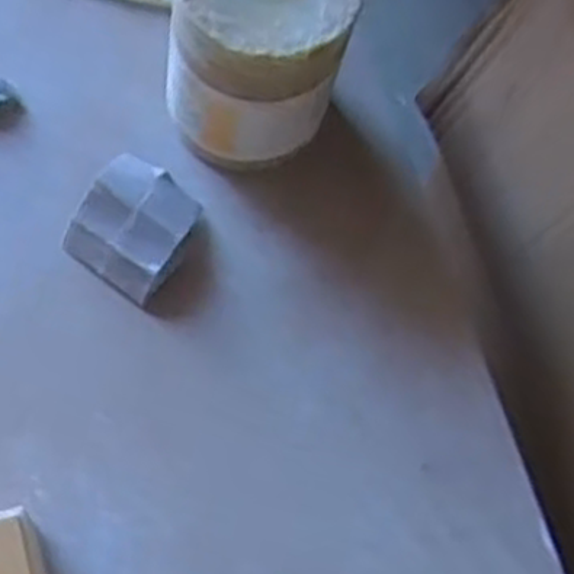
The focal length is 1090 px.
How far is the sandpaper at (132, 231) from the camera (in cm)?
54.3
